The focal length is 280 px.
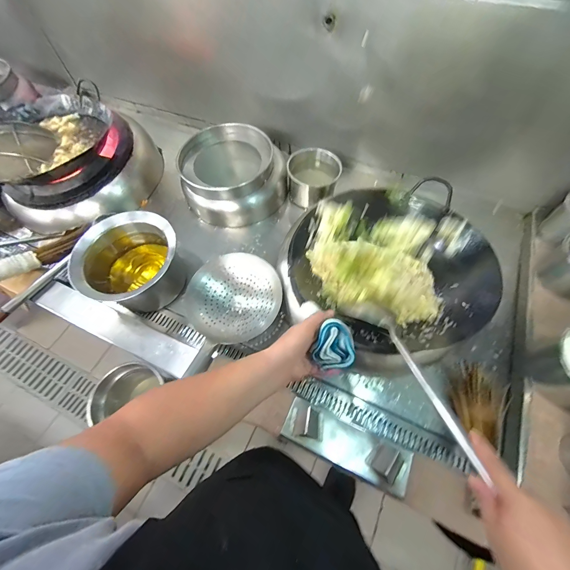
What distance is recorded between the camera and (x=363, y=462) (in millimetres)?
559

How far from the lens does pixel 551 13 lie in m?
0.596

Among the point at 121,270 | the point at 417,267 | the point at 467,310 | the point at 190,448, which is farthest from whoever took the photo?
the point at 121,270

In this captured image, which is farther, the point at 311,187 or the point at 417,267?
the point at 311,187

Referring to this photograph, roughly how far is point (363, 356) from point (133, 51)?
57.87 inches

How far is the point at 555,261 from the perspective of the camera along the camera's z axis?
2.280 ft

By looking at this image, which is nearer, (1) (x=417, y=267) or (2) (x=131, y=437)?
(2) (x=131, y=437)

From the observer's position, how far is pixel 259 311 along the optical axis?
75.1cm

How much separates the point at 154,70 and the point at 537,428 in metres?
1.757

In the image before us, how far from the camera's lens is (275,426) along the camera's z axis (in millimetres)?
594

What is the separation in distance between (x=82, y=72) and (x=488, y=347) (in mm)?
1869

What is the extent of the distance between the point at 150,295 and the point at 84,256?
0.621 feet

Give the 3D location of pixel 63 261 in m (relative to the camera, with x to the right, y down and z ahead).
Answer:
(-0.639, -0.069, 0.799)

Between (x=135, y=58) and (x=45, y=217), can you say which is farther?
(x=135, y=58)

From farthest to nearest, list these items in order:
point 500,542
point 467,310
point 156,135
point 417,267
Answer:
1. point 156,135
2. point 417,267
3. point 467,310
4. point 500,542

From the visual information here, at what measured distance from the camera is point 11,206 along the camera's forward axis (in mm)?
926

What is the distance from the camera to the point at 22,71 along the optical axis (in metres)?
1.212

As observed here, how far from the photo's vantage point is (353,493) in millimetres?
1107

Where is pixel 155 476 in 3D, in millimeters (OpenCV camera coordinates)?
(-158, 233, 337)

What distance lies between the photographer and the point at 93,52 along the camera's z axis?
1157 millimetres

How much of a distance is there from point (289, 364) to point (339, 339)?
97 mm

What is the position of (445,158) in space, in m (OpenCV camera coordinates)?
(0.499, -0.394, 0.860)

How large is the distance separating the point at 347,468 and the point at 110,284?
0.749 m
